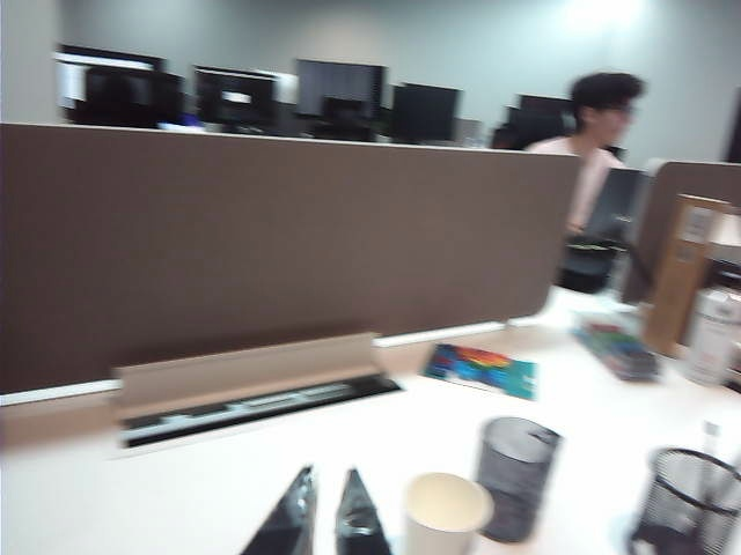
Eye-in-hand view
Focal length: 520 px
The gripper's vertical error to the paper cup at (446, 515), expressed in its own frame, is 34.3 cm down.
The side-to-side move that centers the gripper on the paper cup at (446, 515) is 6.7 cm right.
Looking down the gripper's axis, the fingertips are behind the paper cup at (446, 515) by 25.3 cm.
